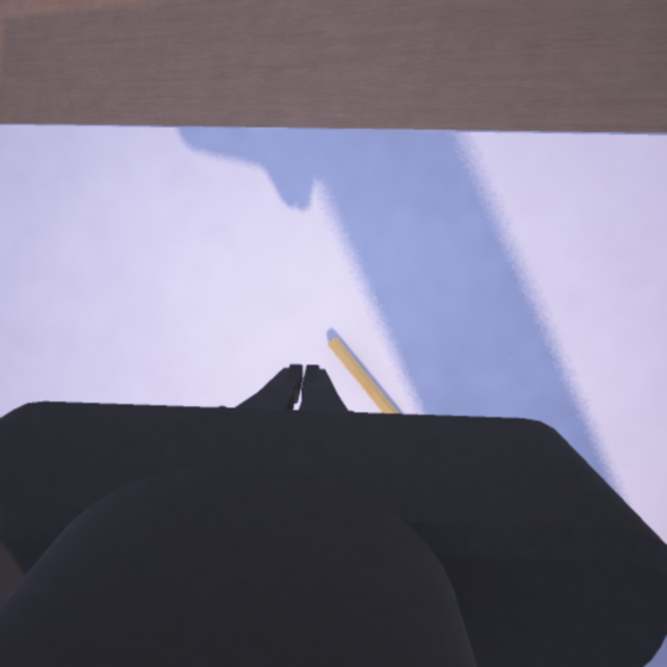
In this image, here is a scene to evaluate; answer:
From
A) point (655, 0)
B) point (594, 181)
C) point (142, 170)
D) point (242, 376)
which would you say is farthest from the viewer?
point (655, 0)

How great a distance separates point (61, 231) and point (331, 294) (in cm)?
26.8

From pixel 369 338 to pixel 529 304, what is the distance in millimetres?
99

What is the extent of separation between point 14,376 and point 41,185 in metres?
0.187

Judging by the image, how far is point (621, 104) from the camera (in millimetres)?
745

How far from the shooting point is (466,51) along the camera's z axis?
833 millimetres

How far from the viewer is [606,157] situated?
20.5cm

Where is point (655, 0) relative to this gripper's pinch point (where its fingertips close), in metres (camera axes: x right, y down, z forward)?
(0.636, -0.660, 0.561)

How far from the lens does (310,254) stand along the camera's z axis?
0.263m

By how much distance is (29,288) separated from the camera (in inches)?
14.04

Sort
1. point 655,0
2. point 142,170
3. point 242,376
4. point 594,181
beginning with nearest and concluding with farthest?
point 594,181 → point 242,376 → point 142,170 → point 655,0

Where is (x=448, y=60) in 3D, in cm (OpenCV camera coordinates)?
(26.0, -62.0, 84.6)

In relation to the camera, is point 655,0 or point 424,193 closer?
point 424,193

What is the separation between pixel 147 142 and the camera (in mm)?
305

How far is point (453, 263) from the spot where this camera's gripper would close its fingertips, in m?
0.128

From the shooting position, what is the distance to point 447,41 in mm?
845

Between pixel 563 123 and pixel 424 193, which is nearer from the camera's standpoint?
pixel 424 193

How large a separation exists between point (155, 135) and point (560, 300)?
32.2 cm

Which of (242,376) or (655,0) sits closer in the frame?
(242,376)

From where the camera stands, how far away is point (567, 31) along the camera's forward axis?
77.0 cm

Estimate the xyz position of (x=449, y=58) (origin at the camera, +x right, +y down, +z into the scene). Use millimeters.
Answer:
(263, -622, 845)

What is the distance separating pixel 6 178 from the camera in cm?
36.1

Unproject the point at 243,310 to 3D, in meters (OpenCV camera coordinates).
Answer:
(-0.068, -0.018, 0.282)

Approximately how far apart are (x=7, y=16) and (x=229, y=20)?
92.8 centimetres

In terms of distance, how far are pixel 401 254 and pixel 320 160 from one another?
0.289 feet

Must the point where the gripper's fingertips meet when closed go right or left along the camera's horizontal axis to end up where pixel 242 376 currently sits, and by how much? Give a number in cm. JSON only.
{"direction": "left", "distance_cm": 5.7}
